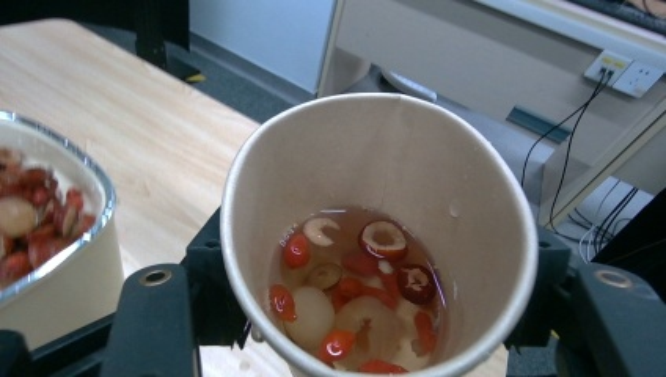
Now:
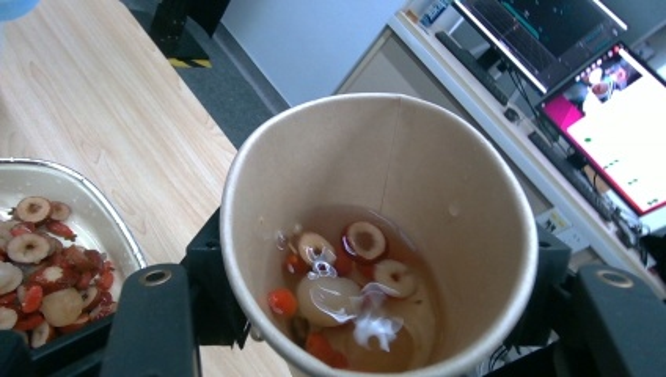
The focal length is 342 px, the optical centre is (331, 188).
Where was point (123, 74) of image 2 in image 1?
[89, 76]
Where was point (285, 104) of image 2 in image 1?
[284, 82]
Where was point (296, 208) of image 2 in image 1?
moved
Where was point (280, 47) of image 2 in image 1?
[258, 30]
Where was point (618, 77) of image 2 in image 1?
out of view
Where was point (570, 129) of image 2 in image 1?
out of view
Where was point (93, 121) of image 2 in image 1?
[71, 120]
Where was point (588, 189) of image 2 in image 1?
[640, 16]
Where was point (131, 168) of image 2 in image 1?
[120, 147]
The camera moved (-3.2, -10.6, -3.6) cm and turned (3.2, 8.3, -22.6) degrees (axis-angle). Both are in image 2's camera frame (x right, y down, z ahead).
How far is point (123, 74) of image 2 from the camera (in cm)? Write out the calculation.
Same point in image 1: (89, 76)
Lens distortion: small
Without the rotation = (89, 76) rotated by (-3.2, -8.3, 22.6) degrees = (82, -16)
Parallax in y = -16 - 74 = -90 px
Pixels from centre = -16 - 188 = -204 px
Depth = (focal length · move down - pixels from centre · move ahead) / parallax = (342 · (-10.6) - (-204) · (-3.6)) / (-90) = (-3625.2 - 734.4) / (-90) = -4359.6 / (-90) = 48.4 cm
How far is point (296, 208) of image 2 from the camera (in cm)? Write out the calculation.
Same point in image 1: it moved, so can't triangulate
Depth ≈ 11.1 cm
